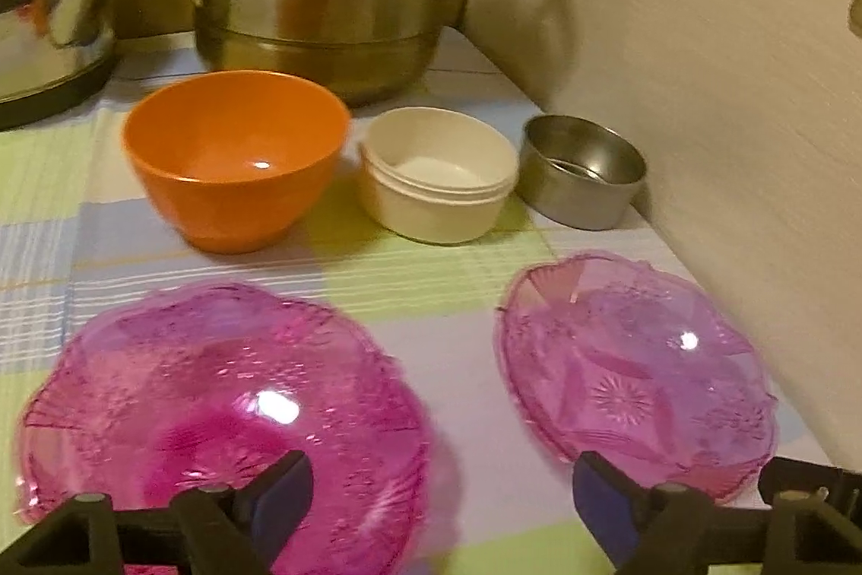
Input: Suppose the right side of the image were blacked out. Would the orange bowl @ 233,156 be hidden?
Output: no
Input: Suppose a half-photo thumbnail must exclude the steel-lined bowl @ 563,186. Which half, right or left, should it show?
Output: left
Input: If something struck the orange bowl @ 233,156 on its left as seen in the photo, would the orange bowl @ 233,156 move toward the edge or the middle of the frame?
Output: the middle
